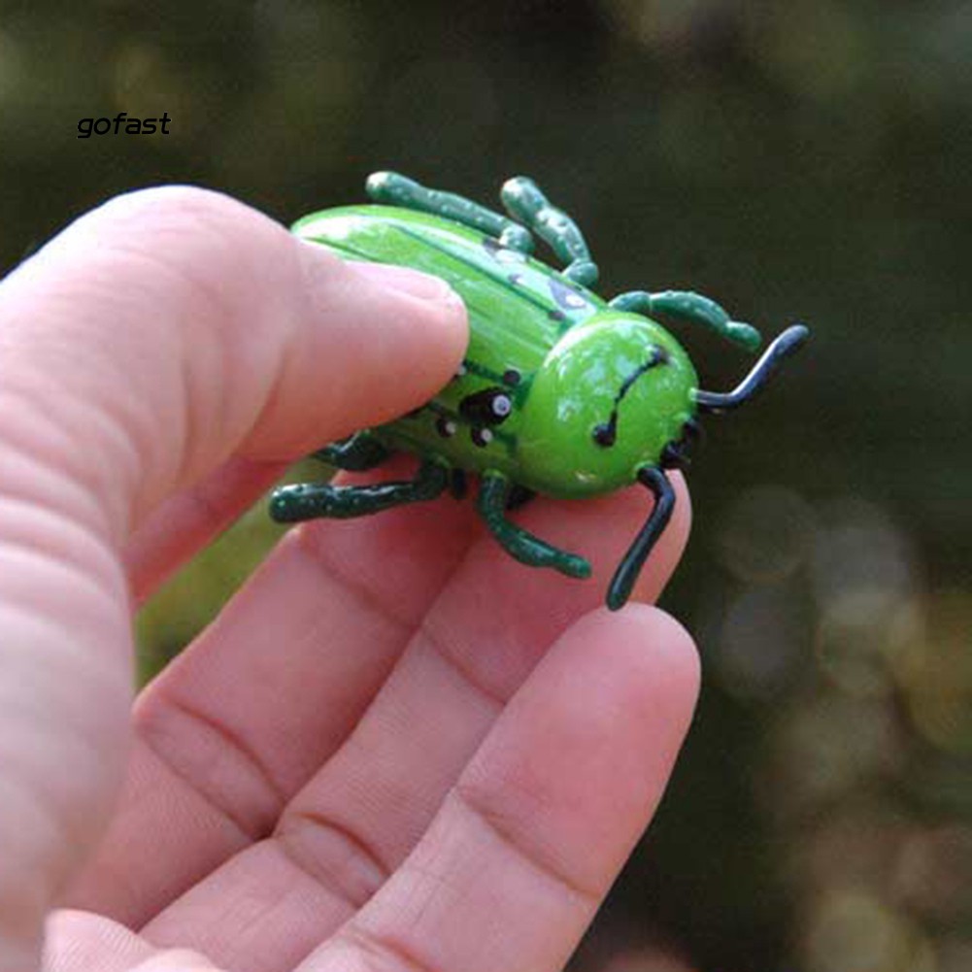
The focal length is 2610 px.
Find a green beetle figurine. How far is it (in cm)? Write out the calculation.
Pixel: (527, 370)
Edge pixels: (293, 230), (687, 463)
Apparent span = √((687 - 293)² + (463 - 230)²) = 458 px
True span ≈ 3.9 cm
Distance from the camera = focal length · true span / apparent span = 2610 · 3.9 / 458 = 22.2 cm
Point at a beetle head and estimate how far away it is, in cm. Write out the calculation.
Pixel: (606, 404)
Edge pixels: (538, 484), (668, 332)
Apparent span = √((668 - 538)² + (484 - 332)²) = 200 px
True span ≈ 1.7 cm
Distance from the camera = focal length · true span / apparent span = 2610 · 1.7 / 200 = 22.2 cm
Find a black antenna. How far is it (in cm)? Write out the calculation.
Pixel: (756, 372)
Edge pixels: (704, 411), (809, 328)
Apparent span = √((809 - 704)² + (411 - 328)²) = 134 px
True span ≈ 1.2 cm
Distance from the camera = focal length · true span / apparent span = 2610 · 1.2 / 134 = 23.4 cm
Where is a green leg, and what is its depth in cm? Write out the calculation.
Pixel: (355, 496)
Edge pixels: (270, 510), (447, 480)
Apparent span = √((447 - 270)² + (510 - 480)²) = 180 px
True span ≈ 1.6 cm
Distance from the camera = focal length · true span / apparent span = 2610 · 1.6 / 180 = 23.2 cm
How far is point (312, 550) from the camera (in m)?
0.24
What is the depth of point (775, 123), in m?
0.28
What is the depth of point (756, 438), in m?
0.28
